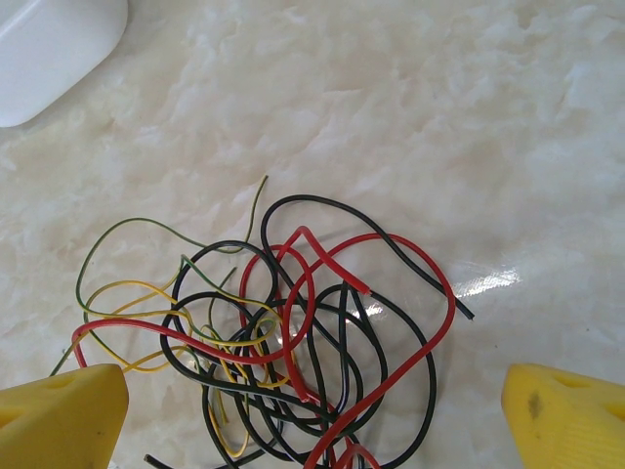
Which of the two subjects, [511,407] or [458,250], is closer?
[511,407]

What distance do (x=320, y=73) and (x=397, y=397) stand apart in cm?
19.0

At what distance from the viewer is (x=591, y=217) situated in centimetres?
18.9

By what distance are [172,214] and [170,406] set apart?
4.56 inches

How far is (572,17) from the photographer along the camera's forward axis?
0.20 m

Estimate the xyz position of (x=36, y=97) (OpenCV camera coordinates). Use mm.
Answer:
(-186, -95, 256)

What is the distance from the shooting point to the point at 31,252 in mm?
263

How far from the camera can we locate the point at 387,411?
19.8 cm

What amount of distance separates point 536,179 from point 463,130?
4.6cm

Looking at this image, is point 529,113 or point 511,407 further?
point 529,113

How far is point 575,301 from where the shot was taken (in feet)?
0.61

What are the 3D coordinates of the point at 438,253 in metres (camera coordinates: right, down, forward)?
(0.067, 0.008, 0.203)

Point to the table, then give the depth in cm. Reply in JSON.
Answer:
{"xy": [440, 117], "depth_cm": 21.3}

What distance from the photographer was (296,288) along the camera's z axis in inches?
7.57

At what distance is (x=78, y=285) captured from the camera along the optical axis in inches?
9.86

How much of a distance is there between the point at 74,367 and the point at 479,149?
0.28m

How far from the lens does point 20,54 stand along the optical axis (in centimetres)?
22.2

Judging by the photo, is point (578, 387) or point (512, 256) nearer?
point (578, 387)
